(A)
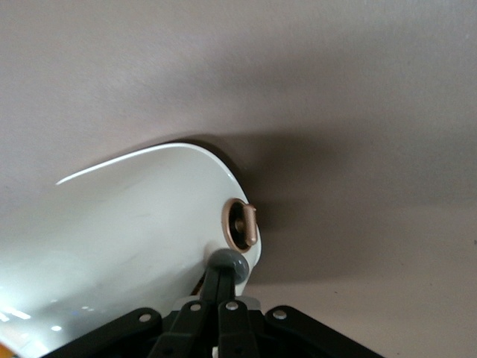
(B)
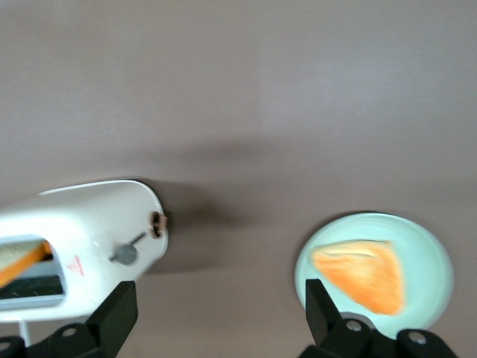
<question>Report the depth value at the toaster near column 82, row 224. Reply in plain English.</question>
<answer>The camera is 30.1 centimetres from the toaster near column 82, row 224.</answer>
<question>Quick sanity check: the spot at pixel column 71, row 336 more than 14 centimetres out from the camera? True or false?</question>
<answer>False</answer>
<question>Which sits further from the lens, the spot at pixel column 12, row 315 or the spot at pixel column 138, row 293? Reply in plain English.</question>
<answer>The more distant is the spot at pixel column 138, row 293.</answer>
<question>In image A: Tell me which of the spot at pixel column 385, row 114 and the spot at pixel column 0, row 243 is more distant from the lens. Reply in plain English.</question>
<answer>The spot at pixel column 385, row 114, I'd say.</answer>
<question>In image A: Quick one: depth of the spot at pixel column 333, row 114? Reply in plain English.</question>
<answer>It's about 19.2 centimetres away.</answer>
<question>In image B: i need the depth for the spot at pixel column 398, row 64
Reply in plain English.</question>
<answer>Its depth is about 36.0 centimetres.</answer>
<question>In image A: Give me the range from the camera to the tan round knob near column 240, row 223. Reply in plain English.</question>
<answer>20.5 centimetres from the camera.</answer>
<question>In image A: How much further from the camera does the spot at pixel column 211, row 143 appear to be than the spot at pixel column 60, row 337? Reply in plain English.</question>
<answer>Close to 12.2 centimetres.</answer>
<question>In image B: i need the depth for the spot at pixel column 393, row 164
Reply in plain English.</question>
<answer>It's about 38.4 centimetres away.</answer>
